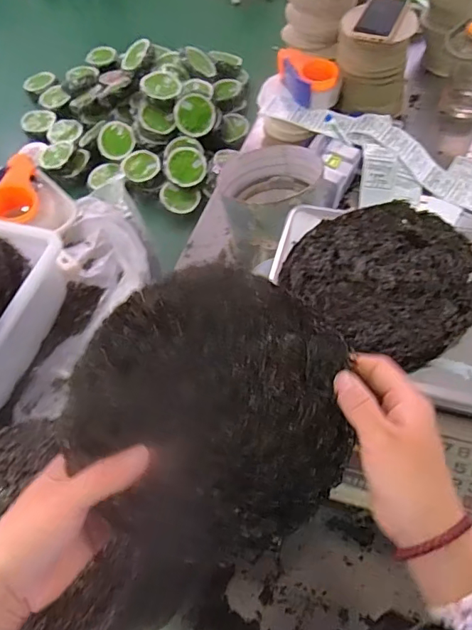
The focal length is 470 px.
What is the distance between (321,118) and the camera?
1.031 metres

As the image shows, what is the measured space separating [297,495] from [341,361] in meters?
0.103

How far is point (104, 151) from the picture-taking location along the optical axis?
6.967 feet

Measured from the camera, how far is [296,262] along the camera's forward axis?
0.532m

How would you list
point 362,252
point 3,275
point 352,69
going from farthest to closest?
point 352,69
point 3,275
point 362,252

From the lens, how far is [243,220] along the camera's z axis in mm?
811

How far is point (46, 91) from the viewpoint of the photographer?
8.184ft

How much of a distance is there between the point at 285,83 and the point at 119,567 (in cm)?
104.9

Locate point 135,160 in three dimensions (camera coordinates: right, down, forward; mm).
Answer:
(-429, -659, 1989)

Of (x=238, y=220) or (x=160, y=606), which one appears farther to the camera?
(x=238, y=220)

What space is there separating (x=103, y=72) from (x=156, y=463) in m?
2.699

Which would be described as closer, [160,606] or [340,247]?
[340,247]

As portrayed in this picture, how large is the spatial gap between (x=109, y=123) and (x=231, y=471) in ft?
6.840

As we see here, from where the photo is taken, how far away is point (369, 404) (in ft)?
1.020

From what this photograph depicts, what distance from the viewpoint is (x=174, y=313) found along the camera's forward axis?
31.6 centimetres

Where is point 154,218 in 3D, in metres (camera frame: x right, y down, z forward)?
(-0.373, -0.442, 2.141)

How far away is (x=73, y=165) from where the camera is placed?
213.0 cm

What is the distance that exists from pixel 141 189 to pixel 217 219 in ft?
3.863

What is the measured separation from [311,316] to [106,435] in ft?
0.532

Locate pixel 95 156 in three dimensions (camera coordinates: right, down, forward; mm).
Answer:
(-645, -726, 2143)

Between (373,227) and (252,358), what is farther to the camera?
(373,227)

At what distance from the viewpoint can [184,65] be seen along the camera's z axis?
2.089 meters

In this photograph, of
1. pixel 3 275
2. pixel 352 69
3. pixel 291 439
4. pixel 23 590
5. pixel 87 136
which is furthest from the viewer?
pixel 87 136
